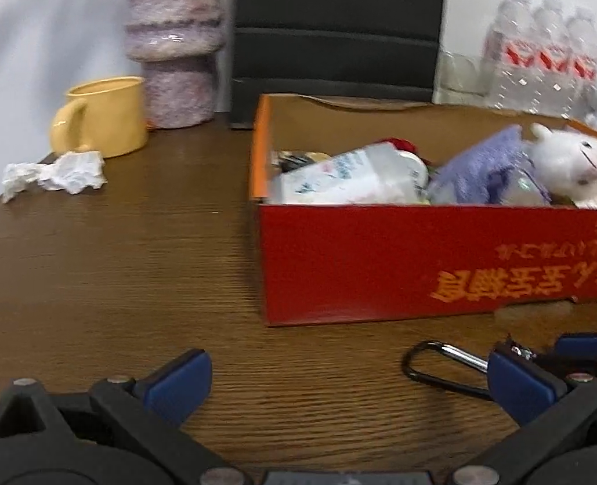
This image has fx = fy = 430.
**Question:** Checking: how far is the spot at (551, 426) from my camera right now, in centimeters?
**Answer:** Roughly 7cm from the viewpoint.

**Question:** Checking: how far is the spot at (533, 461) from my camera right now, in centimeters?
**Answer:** 6cm.

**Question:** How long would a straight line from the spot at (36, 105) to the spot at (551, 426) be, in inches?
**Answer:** About 31in.

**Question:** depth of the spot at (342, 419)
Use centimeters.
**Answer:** About 17cm from the camera.

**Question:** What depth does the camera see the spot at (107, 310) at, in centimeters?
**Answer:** The depth is 23cm.

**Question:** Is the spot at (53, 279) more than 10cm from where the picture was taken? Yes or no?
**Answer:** yes

